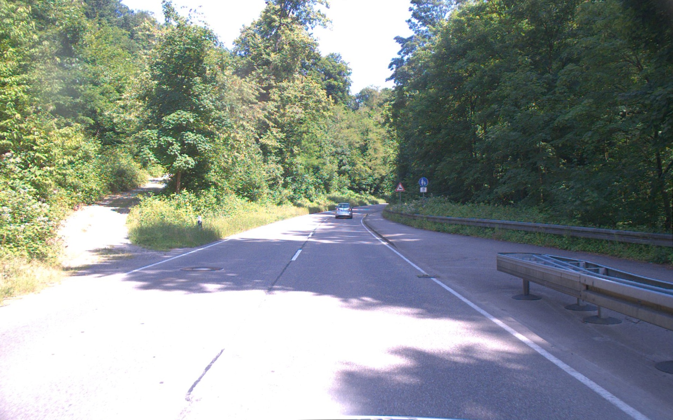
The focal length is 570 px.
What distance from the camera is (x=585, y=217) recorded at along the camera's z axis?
852 inches

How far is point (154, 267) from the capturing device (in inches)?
549

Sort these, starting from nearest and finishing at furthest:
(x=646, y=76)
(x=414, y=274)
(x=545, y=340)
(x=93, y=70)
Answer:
(x=545, y=340), (x=414, y=274), (x=646, y=76), (x=93, y=70)

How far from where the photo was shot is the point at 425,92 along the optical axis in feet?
144

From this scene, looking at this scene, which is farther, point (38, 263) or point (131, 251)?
point (131, 251)

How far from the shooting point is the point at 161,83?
1209 inches

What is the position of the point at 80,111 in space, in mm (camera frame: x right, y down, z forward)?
(-15827, -5521, 34307)

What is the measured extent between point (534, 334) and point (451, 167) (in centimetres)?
3495

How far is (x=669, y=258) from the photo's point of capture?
14683 millimetres

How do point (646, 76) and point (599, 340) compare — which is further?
point (646, 76)

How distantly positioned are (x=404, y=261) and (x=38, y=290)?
33.1 feet

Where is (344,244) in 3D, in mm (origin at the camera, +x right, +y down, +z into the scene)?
(92, 1509, 23480)

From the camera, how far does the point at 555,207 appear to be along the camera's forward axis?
83.0 ft

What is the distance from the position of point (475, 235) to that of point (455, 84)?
1794 cm

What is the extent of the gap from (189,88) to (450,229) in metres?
14.2

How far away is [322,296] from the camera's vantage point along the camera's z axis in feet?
32.1

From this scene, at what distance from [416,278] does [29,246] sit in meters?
9.24

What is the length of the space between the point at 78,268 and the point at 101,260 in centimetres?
213

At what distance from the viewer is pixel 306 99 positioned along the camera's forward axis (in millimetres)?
63313

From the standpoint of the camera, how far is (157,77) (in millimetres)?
30417

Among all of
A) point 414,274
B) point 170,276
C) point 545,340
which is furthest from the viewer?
point 414,274

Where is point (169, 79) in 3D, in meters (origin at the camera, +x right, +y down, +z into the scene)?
(-8.50, -6.00, 27.92)

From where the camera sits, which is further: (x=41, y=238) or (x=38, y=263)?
(x=41, y=238)
